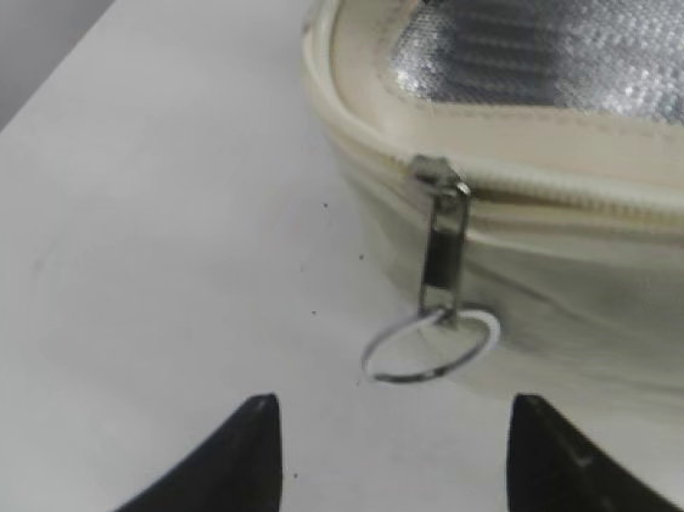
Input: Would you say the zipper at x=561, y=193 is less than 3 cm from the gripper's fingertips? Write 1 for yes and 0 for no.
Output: 0
